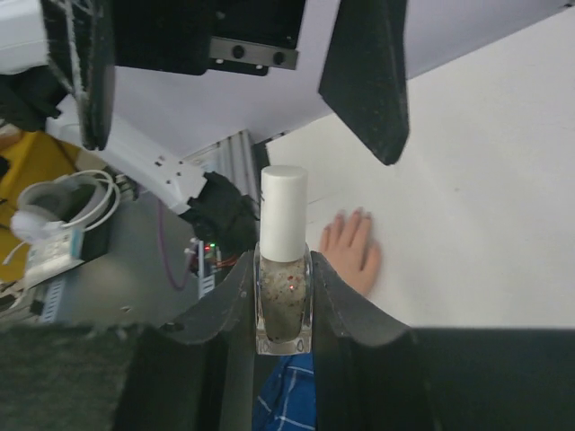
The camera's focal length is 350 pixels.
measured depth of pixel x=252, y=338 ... 11.4 centimetres
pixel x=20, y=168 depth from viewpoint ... 233.4 centimetres
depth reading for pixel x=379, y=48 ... 12.7 centimetres
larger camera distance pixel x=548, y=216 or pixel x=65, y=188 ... Pixel x=65, y=188
